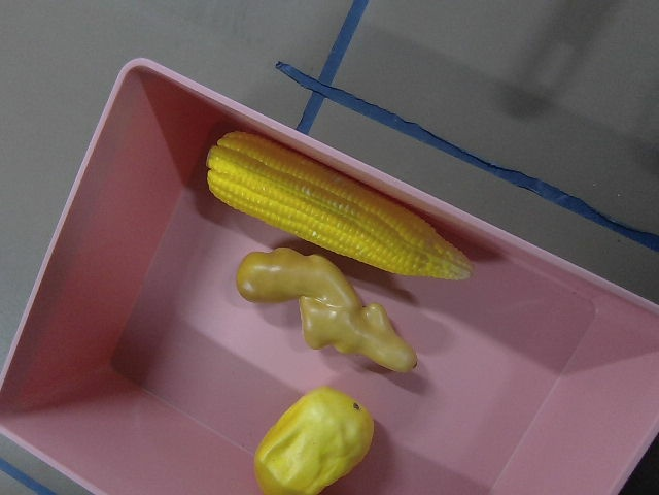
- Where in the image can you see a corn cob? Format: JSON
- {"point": [330, 206]}
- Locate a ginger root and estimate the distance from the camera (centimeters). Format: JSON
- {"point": [324, 310], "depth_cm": 32.3}
